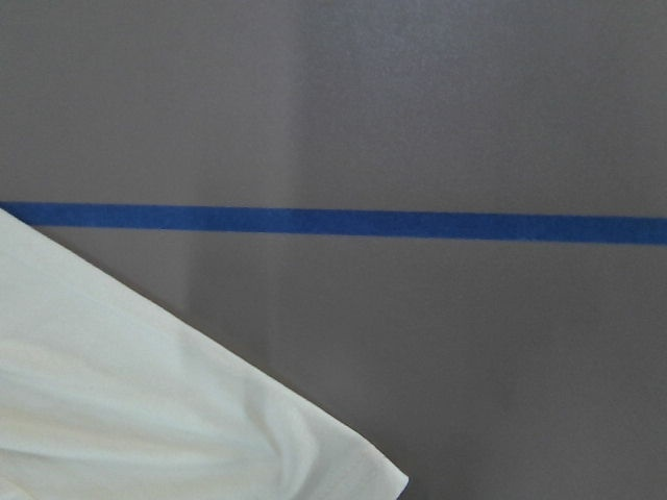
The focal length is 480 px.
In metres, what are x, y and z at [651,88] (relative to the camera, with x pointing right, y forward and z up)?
(0.117, 0.177, 0.059)

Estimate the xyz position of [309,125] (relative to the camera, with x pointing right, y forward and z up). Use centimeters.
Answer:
(-1.0, 19.2, 4.9)

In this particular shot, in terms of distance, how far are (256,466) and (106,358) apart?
76 mm

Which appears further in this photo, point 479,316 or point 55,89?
point 55,89

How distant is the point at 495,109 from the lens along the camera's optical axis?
7.23 inches

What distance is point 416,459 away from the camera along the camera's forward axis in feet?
0.622

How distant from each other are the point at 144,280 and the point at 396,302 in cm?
10.5

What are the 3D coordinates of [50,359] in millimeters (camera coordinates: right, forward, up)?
(-120, 203, -47)

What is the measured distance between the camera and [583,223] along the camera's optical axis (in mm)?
180

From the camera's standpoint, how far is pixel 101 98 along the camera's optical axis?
0.203 metres

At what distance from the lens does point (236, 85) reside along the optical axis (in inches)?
7.72

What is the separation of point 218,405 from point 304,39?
0.151 metres

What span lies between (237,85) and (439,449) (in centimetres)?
16.6

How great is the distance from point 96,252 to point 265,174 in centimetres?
8.0

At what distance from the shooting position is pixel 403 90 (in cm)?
18.8

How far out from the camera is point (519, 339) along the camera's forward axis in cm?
18.4

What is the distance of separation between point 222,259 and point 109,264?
49 millimetres

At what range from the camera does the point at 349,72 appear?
7.50 inches

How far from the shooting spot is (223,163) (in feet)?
0.646

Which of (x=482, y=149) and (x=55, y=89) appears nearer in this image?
(x=482, y=149)
